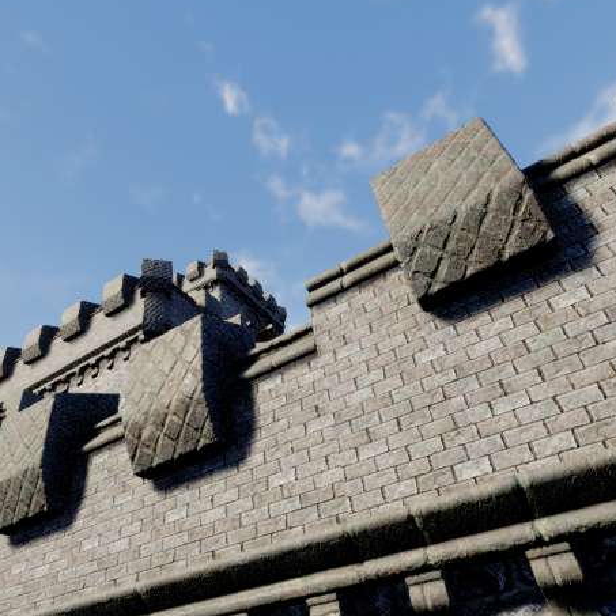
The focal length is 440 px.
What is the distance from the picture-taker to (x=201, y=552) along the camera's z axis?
14.7 ft

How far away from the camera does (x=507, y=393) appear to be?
381cm

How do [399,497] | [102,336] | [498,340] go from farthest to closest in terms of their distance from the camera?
[102,336]
[498,340]
[399,497]

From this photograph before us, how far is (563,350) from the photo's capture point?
3.78 m

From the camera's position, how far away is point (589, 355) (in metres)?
3.66

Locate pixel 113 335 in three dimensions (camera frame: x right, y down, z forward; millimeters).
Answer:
(-8836, 1317, 19647)

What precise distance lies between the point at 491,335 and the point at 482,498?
5.02ft

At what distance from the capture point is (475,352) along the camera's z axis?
416 centimetres

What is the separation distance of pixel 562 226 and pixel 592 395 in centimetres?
178

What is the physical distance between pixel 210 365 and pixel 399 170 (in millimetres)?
3257

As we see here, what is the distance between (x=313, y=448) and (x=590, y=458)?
2.49 metres

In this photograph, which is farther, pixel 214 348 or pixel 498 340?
pixel 214 348

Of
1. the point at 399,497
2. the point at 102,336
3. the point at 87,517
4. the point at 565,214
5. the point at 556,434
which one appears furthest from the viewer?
the point at 102,336

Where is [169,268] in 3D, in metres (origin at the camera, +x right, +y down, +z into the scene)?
(-6.48, -1.73, 20.56)

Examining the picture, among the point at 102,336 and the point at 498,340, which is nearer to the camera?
the point at 498,340

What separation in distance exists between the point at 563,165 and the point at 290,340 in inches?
142

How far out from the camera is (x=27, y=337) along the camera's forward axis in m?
22.8

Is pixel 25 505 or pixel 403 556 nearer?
pixel 403 556

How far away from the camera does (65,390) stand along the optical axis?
19.8 m

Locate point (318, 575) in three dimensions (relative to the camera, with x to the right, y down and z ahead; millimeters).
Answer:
(104, 2543, 3859)

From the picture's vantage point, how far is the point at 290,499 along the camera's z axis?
4320 mm

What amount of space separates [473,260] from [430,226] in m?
0.58

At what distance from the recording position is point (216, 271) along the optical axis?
129ft
